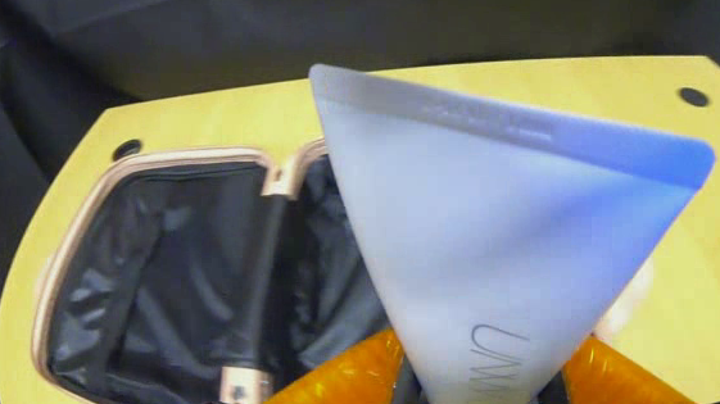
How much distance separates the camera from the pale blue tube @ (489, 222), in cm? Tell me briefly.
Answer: I'd say 5.7 centimetres.
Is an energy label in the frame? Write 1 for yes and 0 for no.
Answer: 0
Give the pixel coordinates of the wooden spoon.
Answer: This photo doesn't show any wooden spoon.
